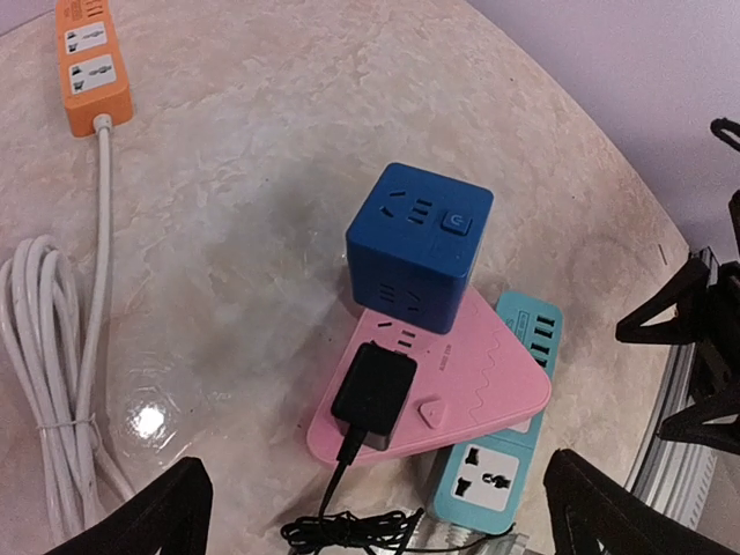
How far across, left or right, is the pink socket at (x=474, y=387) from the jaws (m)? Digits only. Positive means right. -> +0.054
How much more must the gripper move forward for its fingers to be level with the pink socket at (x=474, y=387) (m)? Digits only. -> 0.097
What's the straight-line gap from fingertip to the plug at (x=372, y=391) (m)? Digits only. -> 0.064
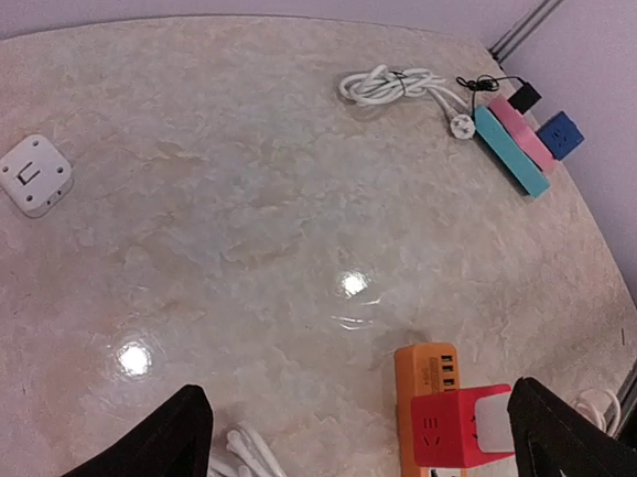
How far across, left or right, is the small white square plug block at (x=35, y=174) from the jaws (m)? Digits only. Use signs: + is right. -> -0.260
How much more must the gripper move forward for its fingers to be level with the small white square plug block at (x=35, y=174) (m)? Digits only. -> 0.171
